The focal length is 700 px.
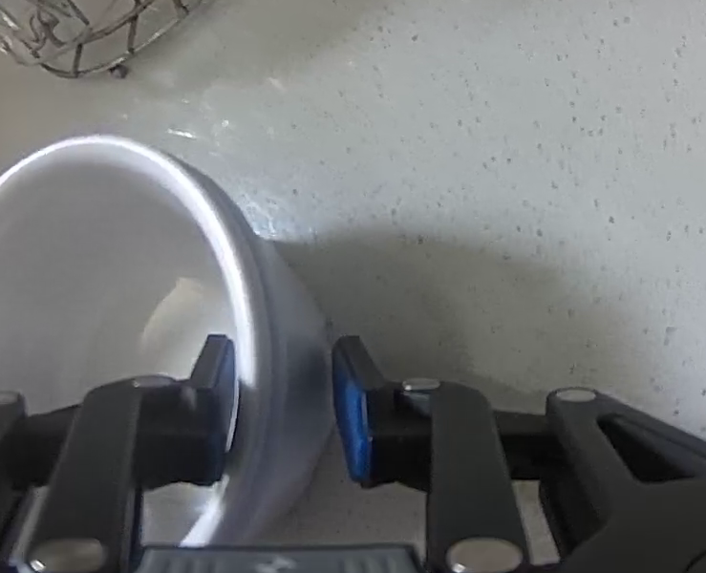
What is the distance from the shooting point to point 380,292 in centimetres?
18.9

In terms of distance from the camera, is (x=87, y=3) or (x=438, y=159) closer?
(x=438, y=159)

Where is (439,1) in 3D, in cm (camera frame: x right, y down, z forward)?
(2.7, -8.3, 19.4)

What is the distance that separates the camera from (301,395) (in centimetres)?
13.3

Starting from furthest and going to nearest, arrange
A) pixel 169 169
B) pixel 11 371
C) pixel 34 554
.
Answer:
pixel 11 371, pixel 169 169, pixel 34 554

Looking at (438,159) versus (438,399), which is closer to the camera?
(438,399)

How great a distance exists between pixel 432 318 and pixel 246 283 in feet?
0.229

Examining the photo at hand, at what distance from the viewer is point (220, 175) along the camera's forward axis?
22.7 centimetres

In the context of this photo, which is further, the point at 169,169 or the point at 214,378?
the point at 169,169

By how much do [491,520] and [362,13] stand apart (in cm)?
17.8

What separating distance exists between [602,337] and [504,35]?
85 millimetres

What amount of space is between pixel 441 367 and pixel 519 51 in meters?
0.086

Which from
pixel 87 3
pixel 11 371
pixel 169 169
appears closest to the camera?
pixel 169 169

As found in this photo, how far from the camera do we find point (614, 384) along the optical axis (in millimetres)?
154

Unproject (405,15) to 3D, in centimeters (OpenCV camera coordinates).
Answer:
(1.7, -8.0, 20.0)

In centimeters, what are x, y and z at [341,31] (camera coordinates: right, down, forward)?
(-0.3, -8.0, 21.1)

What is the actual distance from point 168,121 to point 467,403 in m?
0.188

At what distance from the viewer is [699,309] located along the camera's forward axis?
0.478ft

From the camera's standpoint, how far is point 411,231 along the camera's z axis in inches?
7.39

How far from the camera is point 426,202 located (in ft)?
0.614

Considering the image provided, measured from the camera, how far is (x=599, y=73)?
0.545ft

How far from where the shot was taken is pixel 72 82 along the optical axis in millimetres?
286

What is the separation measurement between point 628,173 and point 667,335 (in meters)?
0.040
